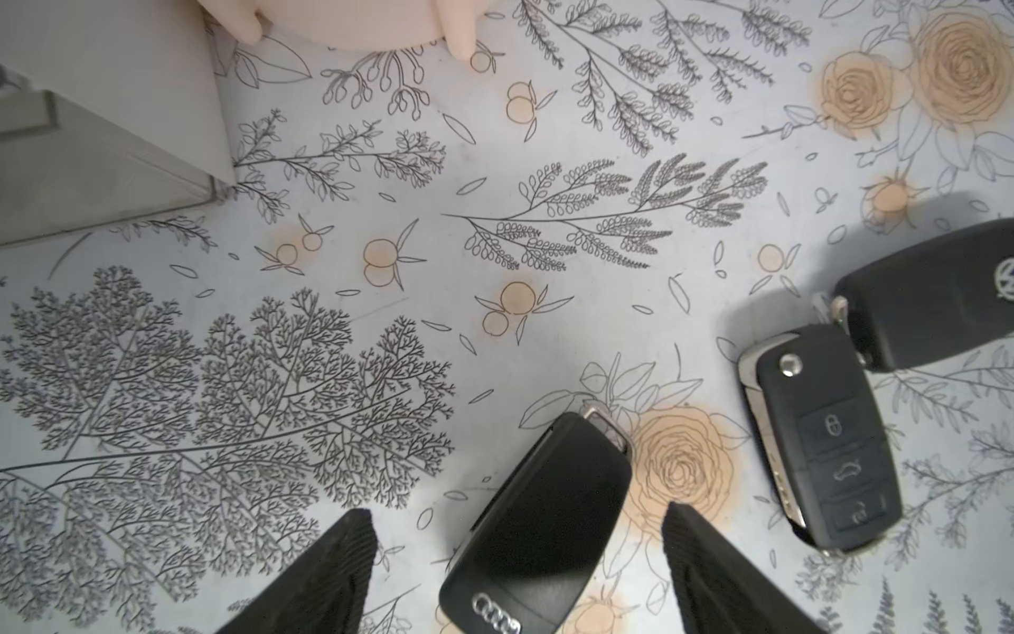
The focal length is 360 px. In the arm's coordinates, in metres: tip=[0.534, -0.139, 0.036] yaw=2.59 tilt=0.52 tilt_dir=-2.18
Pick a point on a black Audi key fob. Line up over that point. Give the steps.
Black Audi key fob: at (540, 510)
Going straight down, the gripper lands at: (512, 518)
Offset right in the image ≈ 0.008 m
Offset up in the image ≈ 0.002 m
Image right, in the arm's axes = (cos(yaw), sin(yaw)) = (cos(2.59), sin(2.59)) = (-0.852, 0.524)
Image up, in the arm's axes = (-sin(yaw), cos(yaw)) = (-0.524, -0.852)
Move = offset right × image right + offset up × image up = 0.008 × (-0.852, 0.524) + 0.002 × (-0.524, -0.852) = (-0.008, 0.002) m
Goal = tip + move = (0.534, -0.139) + (-0.008, 0.002) = (0.526, -0.137) m
Distance to move = √((-0.008)² + 0.002²) = 0.008 m
Lined up already (within 0.02 m)? 0.008 < 0.02, so yes
